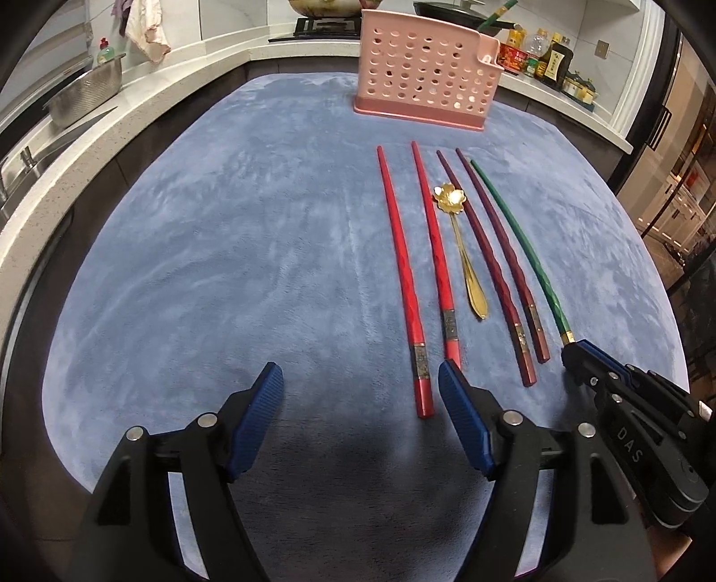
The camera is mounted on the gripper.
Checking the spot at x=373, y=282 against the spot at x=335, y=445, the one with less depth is the spot at x=335, y=445.
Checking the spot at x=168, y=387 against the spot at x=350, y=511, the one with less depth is the spot at x=350, y=511.
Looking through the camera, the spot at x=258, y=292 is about 6.2 inches away.
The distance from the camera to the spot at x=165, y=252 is 6.7 inches.
